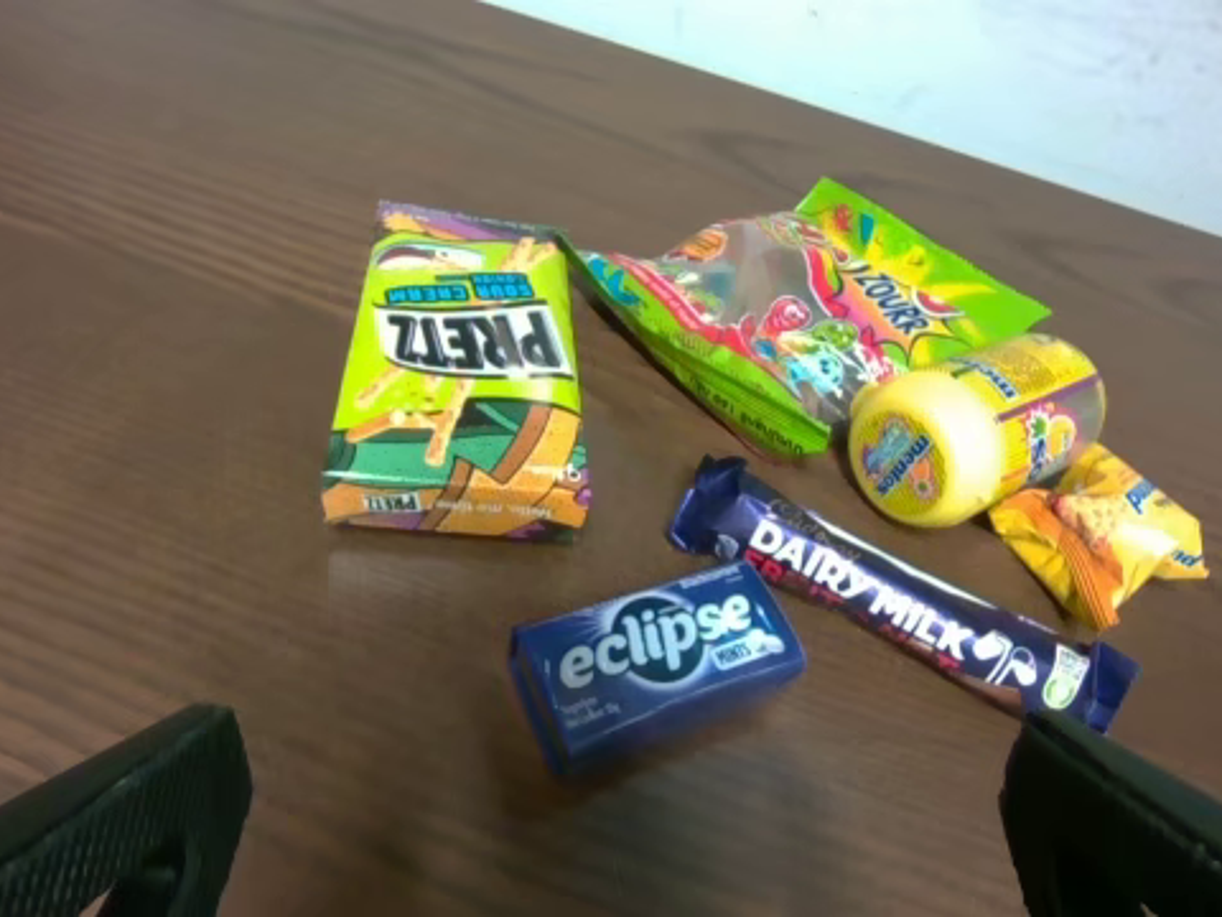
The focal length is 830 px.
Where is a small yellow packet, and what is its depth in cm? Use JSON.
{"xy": [1103, 536], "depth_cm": 27.5}
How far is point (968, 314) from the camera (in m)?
0.354
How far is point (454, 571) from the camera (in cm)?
25.6
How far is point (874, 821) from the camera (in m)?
0.230
